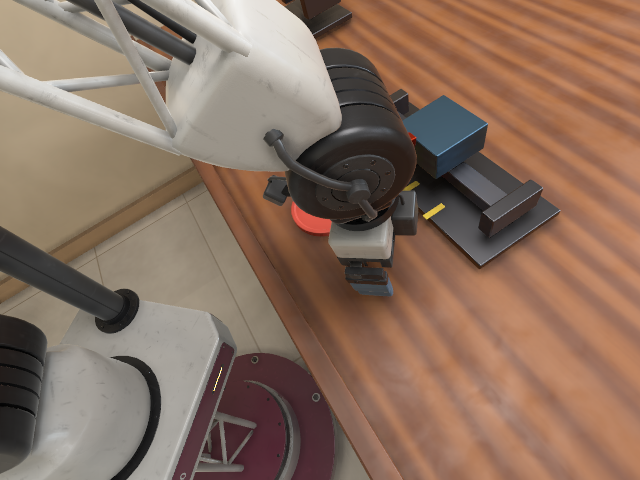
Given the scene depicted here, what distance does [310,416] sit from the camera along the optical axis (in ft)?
3.749

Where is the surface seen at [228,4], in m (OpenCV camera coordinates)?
(-0.044, -0.114, 0.178)

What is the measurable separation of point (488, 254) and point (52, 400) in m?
0.572

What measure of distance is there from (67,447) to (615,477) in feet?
1.921

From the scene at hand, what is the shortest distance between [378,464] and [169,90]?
35.1 centimetres

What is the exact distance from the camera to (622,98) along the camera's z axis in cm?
50.9

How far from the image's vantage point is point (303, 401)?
3.841 ft

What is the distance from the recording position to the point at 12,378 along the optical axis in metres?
0.408

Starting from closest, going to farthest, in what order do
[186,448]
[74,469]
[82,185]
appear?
[74,469], [186,448], [82,185]

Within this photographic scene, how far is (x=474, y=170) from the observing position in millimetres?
448

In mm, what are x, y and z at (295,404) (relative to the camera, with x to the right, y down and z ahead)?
(-78, 524, 1172)

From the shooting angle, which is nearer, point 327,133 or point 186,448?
point 327,133

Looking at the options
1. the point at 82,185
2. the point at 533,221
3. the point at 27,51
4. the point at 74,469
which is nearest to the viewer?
the point at 533,221

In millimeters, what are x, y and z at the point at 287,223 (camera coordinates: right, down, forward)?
(-47, -24, 531)

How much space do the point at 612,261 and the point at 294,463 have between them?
988 mm

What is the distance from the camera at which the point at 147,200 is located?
179.9 cm

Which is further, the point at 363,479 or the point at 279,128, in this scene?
the point at 363,479

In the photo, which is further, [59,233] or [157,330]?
[59,233]

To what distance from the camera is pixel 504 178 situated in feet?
1.537

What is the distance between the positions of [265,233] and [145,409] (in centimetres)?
33.9

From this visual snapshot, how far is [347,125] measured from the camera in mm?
216

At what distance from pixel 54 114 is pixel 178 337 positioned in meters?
1.227

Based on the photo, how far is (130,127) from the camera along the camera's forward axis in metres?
0.186
